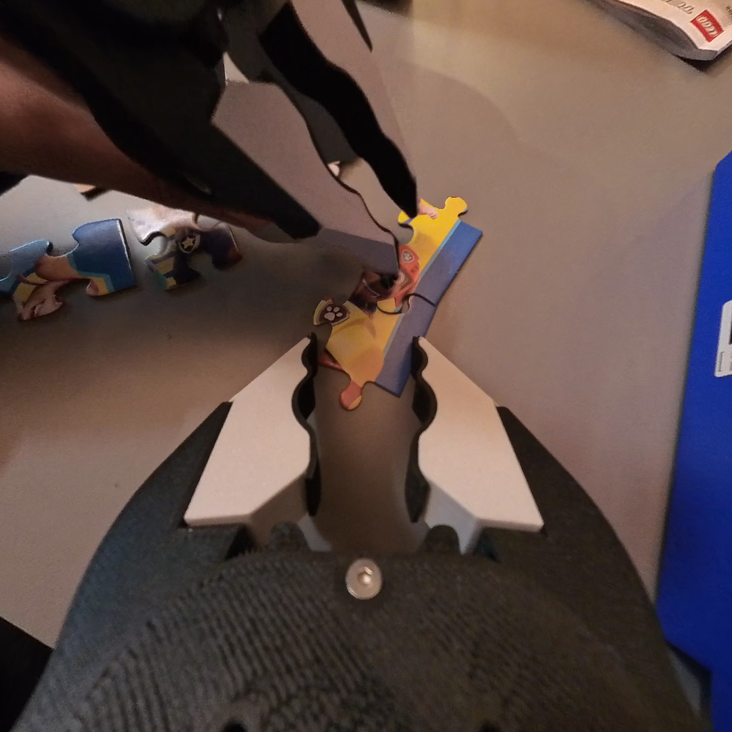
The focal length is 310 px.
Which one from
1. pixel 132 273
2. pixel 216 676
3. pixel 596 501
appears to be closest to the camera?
pixel 216 676

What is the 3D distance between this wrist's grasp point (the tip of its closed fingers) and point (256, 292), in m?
0.064

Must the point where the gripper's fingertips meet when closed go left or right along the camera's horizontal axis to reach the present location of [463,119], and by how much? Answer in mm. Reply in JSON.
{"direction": "right", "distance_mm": 63}

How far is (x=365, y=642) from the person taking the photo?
43mm

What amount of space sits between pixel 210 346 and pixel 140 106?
0.105 meters

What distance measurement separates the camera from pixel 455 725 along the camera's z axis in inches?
1.45

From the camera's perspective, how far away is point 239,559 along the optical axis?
5.4 centimetres

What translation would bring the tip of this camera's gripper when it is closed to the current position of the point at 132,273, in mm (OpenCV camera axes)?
(-124, -35, 10)

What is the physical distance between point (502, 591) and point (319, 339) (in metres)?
0.127

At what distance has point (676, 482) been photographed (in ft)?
0.453

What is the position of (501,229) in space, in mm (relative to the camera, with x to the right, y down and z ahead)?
(79, -79, 178)

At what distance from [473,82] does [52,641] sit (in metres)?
0.369

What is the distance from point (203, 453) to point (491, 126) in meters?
0.247

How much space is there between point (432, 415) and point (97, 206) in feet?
0.714

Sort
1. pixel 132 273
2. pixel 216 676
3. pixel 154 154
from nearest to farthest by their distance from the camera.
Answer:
pixel 216 676, pixel 154 154, pixel 132 273

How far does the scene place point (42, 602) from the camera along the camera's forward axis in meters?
0.123

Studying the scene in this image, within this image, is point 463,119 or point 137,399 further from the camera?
point 463,119

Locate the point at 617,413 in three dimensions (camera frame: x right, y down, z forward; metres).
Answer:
(0.123, 0.023, 0.150)

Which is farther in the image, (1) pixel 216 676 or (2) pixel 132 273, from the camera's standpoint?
(2) pixel 132 273

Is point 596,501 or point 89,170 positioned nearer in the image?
point 89,170

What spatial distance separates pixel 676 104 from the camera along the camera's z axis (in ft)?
0.683

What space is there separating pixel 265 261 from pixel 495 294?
127mm

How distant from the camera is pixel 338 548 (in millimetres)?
131

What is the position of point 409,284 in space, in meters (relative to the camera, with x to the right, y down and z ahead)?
(0.024, -0.044, 0.166)

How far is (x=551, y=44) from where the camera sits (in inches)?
8.72

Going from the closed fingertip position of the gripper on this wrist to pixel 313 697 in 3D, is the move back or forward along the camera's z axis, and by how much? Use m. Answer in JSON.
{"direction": "back", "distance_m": 0.114}

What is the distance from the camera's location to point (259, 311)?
6.30 inches
